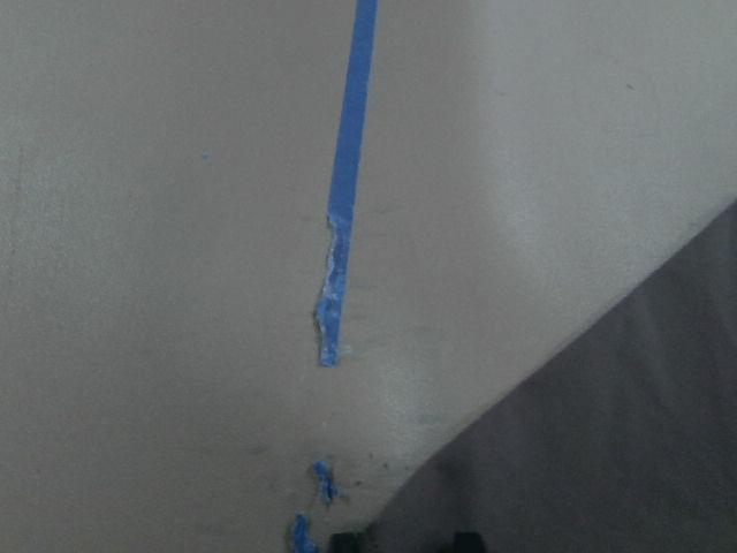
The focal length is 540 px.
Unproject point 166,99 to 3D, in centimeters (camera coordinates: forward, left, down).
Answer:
(22.8, 8.6, -7.7)

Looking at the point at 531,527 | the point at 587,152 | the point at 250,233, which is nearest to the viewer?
the point at 531,527

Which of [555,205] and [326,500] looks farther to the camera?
[555,205]

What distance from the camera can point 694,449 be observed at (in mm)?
173

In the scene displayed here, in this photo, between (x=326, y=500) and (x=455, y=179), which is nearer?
(x=326, y=500)

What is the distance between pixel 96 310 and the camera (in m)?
0.185

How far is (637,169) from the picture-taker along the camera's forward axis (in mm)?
222

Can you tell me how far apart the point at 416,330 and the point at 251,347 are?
5.7cm

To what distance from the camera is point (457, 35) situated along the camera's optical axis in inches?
9.94

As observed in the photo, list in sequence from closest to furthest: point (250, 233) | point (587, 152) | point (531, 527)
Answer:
point (531, 527), point (250, 233), point (587, 152)

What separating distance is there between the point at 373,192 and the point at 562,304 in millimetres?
83

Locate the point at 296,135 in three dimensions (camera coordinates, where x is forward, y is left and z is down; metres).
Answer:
(0.222, 0.030, -0.060)

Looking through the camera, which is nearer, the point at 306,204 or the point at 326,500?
the point at 326,500

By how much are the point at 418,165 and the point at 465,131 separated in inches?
1.09

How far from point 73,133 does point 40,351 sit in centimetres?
9.4

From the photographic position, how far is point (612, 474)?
169mm

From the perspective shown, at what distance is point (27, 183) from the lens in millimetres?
207

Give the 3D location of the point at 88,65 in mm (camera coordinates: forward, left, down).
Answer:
(234, 123, -94)

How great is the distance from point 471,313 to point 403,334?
0.026m

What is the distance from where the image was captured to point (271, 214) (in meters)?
0.205

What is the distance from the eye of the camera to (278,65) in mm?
239

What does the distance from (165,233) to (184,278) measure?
0.021 m

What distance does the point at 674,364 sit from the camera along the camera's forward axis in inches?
7.30
